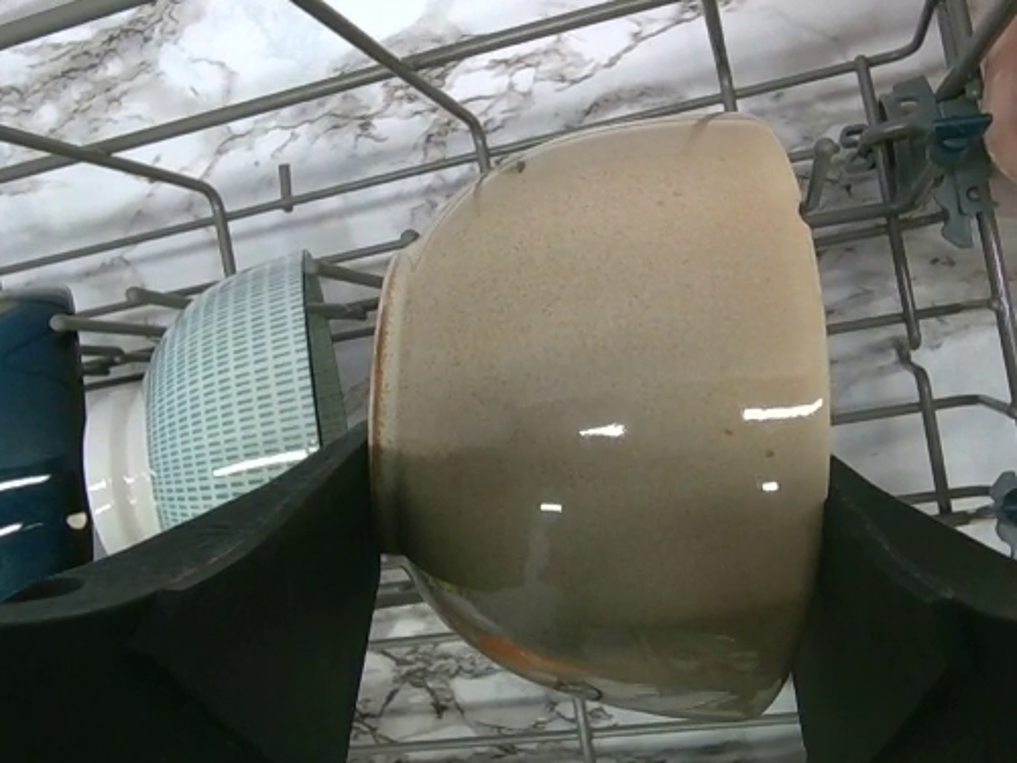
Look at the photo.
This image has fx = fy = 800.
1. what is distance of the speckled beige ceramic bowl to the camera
I'd say 96 millimetres.
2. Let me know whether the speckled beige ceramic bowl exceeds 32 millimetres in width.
yes
